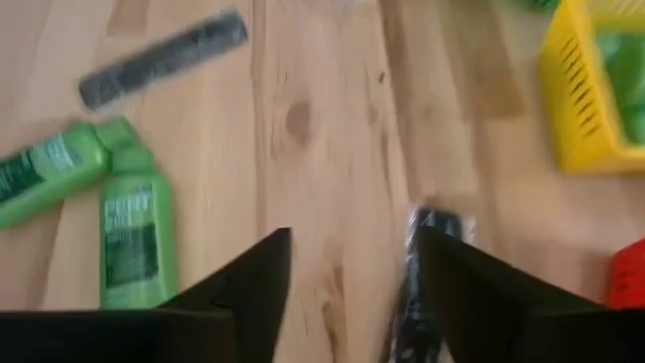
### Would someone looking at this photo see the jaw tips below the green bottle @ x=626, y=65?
yes

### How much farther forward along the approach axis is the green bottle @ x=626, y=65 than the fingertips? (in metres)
approximately 0.098 metres

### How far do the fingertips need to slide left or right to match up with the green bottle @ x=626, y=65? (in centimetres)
right 15.6 centimetres

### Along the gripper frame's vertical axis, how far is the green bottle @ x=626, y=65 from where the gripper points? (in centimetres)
up 5.3 centimetres

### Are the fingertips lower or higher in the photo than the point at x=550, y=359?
higher

